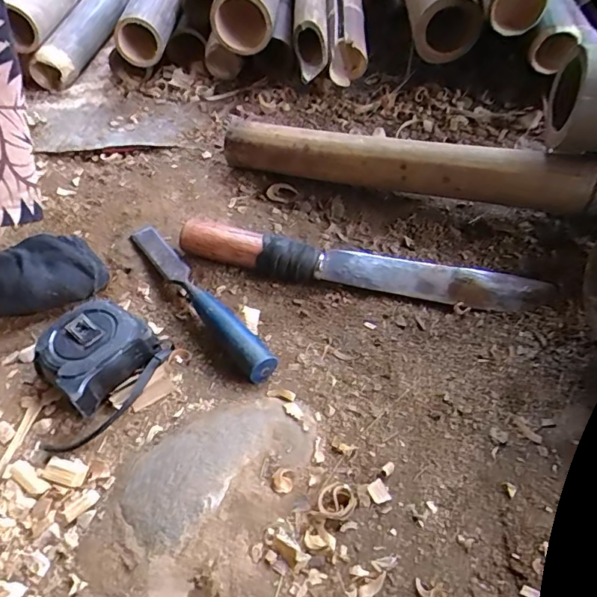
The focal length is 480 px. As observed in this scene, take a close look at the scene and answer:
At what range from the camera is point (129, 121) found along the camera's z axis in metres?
0.646

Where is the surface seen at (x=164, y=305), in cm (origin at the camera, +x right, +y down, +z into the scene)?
(-12.7, 0.7, 45.7)

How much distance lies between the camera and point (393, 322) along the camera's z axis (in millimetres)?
432

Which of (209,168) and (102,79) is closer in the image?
(209,168)

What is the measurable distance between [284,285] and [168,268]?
113 millimetres

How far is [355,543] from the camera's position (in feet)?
1.035

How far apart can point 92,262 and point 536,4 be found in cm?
57.4

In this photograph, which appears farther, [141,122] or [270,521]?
[141,122]

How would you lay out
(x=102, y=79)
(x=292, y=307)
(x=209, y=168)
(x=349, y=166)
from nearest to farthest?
(x=292, y=307), (x=349, y=166), (x=209, y=168), (x=102, y=79)

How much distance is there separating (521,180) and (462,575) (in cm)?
33.7

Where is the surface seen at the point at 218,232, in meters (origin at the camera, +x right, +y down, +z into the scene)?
(-0.077, -0.064, 0.464)

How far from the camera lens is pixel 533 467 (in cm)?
33.3

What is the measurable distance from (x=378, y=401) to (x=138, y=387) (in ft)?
0.645

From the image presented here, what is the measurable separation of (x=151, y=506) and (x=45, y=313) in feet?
0.804

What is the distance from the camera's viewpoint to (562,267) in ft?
1.486

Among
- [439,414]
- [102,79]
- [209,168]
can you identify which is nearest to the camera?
[439,414]

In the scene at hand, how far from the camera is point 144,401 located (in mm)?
391

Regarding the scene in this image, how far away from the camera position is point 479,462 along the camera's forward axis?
34.3 centimetres

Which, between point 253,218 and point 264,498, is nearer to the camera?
point 264,498

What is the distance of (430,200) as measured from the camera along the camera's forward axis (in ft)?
1.717

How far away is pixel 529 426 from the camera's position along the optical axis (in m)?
0.355

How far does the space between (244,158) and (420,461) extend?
14.39 inches

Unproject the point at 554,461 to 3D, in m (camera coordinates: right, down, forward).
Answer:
(0.178, 0.114, 0.334)
